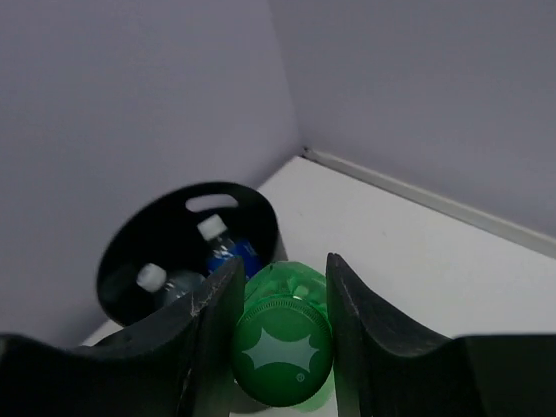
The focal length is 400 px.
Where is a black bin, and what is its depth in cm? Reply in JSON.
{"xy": [161, 235], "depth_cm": 48.9}
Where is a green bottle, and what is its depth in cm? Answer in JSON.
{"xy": [283, 344], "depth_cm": 10.4}
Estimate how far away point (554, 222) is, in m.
0.616
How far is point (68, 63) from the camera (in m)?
0.512
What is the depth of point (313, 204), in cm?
75.3
